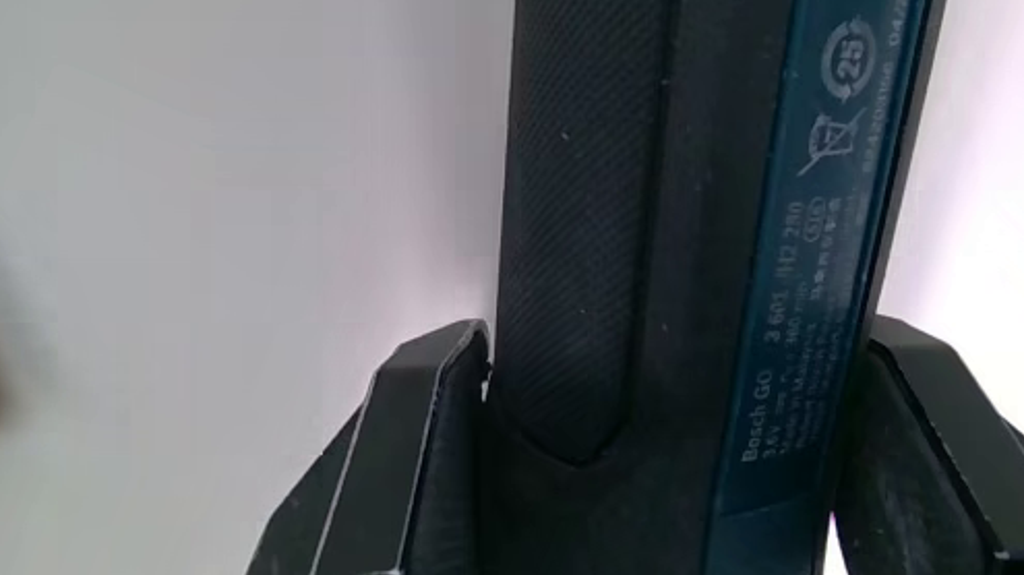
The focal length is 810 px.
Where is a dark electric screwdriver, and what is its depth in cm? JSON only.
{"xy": [727, 11], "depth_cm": 6.0}
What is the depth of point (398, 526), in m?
0.062
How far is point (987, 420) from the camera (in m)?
0.068
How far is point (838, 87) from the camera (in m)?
0.063
